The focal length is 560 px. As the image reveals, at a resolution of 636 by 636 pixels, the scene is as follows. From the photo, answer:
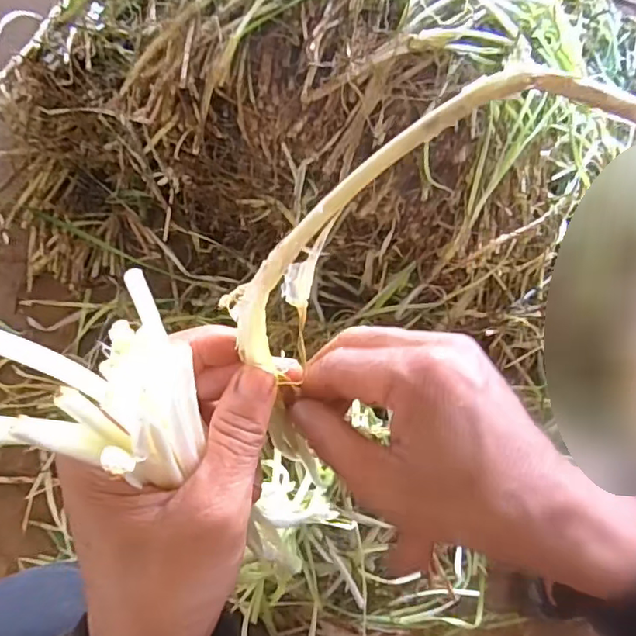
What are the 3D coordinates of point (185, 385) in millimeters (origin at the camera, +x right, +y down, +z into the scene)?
(-42, 21, 180)

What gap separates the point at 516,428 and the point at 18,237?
853 mm

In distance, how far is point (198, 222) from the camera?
75.5 cm

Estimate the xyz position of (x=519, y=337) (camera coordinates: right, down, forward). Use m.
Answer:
(0.247, 0.023, 0.671)

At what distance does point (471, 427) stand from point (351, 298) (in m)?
0.510

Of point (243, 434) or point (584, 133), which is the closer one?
point (243, 434)

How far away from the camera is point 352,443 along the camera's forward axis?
21.4 centimetres

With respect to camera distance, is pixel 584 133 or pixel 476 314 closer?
pixel 476 314

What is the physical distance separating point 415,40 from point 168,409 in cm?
45.9

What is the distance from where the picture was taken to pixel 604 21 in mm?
944

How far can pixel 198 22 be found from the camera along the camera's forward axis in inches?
20.88

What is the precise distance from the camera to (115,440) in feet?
0.512

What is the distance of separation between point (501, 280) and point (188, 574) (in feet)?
1.764

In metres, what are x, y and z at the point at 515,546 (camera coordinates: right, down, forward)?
(0.069, 0.080, 0.190)

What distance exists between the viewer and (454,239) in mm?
602

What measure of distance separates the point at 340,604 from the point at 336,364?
1.658 ft

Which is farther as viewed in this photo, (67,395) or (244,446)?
(244,446)

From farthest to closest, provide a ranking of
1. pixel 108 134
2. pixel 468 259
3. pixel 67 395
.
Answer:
pixel 108 134
pixel 468 259
pixel 67 395

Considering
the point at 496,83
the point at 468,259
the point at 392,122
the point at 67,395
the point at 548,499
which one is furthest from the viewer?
the point at 468,259

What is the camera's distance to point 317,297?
70.0 centimetres

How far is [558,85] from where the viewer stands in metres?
0.161

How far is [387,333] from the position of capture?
230mm

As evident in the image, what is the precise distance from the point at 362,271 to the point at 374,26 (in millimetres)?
250
